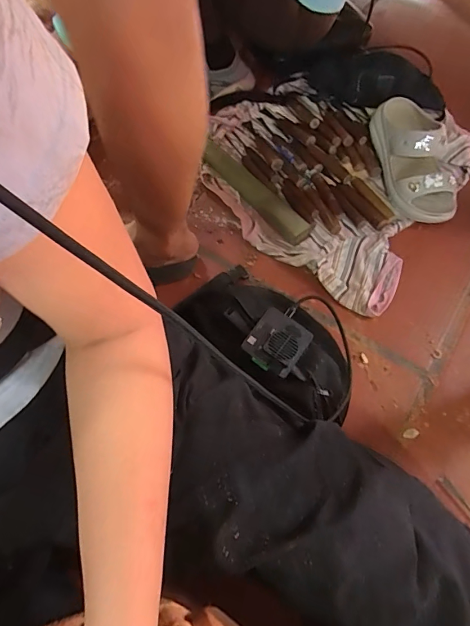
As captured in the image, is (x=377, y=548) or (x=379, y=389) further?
(x=379, y=389)

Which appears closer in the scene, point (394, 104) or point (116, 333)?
point (116, 333)

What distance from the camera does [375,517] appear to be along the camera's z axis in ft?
1.201

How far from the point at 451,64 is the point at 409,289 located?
70.1cm

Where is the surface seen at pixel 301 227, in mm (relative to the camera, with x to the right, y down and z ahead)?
(116, -148, 679)

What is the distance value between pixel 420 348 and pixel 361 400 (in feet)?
0.412

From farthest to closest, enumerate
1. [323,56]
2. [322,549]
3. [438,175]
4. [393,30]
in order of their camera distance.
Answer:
[393,30]
[323,56]
[438,175]
[322,549]

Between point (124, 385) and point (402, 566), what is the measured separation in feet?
1.041

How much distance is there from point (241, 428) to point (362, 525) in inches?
5.47

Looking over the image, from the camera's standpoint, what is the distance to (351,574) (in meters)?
0.367

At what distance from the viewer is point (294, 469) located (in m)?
0.378

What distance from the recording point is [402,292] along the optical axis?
2.131 feet

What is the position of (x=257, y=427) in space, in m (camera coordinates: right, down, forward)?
(0.024, 0.116, 0.404)

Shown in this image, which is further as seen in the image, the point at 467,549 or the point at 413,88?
the point at 413,88

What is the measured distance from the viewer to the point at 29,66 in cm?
15.6

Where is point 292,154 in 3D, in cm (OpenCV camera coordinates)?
(11.5, -30.9, 76.7)

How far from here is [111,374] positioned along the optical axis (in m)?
0.266

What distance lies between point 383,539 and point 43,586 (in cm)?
33.2

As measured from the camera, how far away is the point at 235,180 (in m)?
0.758

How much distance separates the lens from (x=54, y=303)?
232 mm

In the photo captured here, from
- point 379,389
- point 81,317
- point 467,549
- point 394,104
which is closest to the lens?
point 81,317

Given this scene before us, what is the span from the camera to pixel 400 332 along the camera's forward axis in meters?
0.615

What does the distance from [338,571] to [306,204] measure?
0.559 m
